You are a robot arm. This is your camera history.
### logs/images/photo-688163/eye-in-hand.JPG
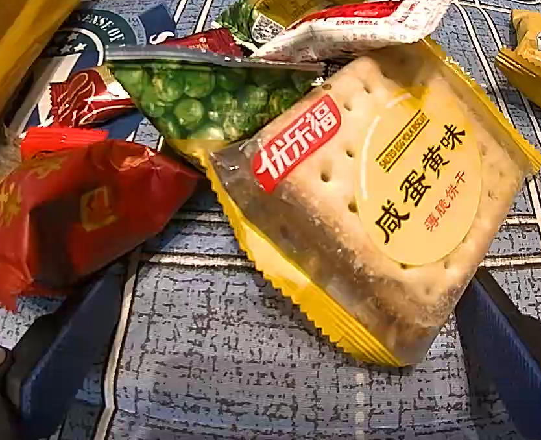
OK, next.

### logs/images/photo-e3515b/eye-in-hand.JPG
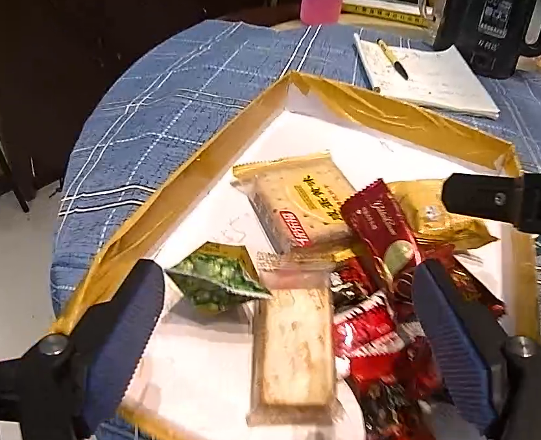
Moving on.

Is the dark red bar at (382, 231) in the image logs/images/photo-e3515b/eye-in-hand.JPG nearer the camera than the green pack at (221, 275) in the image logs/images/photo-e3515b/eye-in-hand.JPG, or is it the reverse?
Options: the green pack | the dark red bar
the green pack
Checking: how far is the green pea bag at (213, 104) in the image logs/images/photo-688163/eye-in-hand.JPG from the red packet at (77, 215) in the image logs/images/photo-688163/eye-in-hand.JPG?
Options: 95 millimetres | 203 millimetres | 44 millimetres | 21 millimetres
44 millimetres
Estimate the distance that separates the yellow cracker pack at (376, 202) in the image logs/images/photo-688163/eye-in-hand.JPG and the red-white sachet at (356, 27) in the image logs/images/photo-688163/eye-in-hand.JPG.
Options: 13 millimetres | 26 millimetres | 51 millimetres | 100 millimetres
51 millimetres
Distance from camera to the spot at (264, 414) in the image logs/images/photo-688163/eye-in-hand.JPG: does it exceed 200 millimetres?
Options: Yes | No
No
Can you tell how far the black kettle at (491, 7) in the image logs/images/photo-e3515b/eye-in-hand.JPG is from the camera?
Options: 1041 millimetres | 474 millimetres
474 millimetres
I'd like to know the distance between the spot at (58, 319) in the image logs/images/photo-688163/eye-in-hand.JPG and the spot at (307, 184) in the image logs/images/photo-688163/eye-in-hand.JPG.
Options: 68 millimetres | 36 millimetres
68 millimetres
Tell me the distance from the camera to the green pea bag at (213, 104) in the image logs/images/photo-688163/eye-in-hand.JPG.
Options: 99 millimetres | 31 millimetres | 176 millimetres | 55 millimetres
99 millimetres
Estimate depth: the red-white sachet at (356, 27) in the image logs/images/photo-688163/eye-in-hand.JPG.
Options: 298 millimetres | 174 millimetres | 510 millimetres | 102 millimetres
102 millimetres
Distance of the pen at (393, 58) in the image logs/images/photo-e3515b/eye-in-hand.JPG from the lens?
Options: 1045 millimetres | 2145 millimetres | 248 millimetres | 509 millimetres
509 millimetres
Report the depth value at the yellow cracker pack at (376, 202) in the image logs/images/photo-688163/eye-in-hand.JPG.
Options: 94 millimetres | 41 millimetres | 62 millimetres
94 millimetres
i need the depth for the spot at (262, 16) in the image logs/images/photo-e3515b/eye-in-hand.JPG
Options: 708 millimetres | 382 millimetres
708 millimetres
